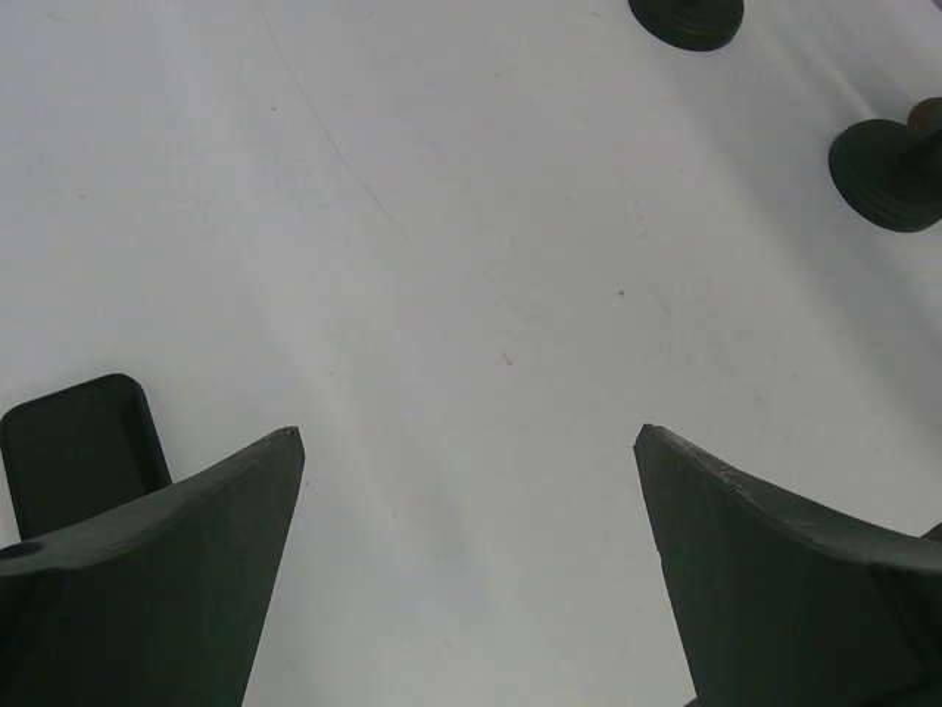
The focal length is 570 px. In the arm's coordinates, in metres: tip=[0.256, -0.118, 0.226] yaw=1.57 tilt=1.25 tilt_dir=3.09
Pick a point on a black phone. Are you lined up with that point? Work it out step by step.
Black phone: at (83, 455)
Going straight down, the gripper lands at: (425, 517)
Offset right in the image ≈ -0.195 m
Offset up in the image ≈ 0.030 m
Image right, in the arm's axes = (cos(yaw), sin(yaw)) = (cos(1.57), sin(1.57)) = (0.001, 1.000)
Image up, in the arm's axes = (-sin(yaw), cos(yaw)) = (-1.000, 0.001)
Move = offset right × image right + offset up × image up = -0.195 × (0.001, 1.000) + 0.030 × (-1.000, 0.001) = (-0.030, -0.195) m
Goal = tip + move = (0.256, -0.118) + (-0.030, -0.195) = (0.226, -0.313) m
Length of the move = √((-0.030)² + (-0.195)²) = 0.197 m
Lined up (within 0.02 m)? 0.197 ≥ 0.02, so no
